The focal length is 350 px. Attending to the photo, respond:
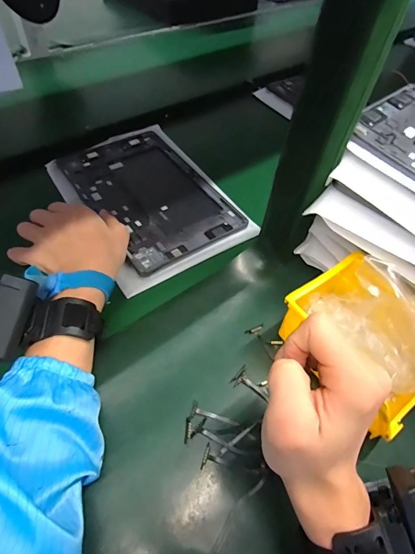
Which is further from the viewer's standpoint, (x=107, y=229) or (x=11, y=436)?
(x=107, y=229)

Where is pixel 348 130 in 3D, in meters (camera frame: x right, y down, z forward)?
(0.122, -0.126, 0.299)

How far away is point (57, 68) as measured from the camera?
0.77 m

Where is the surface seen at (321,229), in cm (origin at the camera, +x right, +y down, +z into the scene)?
(13.1, -5.4, 39.8)

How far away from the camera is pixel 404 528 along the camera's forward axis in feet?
0.71

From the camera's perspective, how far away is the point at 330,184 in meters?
0.35

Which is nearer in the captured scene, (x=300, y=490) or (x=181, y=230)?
(x=300, y=490)

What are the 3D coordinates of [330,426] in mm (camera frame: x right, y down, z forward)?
(69, 84, 195)

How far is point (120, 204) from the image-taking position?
47.7 cm

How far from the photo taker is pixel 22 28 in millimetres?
676

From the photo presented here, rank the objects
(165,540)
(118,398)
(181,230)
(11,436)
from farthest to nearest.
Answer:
(181,230), (118,398), (165,540), (11,436)

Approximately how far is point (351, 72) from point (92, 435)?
0.33m

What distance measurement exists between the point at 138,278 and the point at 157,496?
21.8 cm

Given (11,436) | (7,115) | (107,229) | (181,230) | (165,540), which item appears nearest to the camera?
(11,436)

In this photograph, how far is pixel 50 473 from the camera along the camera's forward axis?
23.4cm

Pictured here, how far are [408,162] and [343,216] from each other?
0.07m

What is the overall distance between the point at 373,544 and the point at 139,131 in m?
0.58

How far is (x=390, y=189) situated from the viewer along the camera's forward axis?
32.6 cm

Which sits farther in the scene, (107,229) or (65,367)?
(107,229)

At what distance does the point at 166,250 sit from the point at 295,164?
185mm

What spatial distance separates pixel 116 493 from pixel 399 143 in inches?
16.02

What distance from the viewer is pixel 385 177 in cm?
32.6

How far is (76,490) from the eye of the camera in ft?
0.81
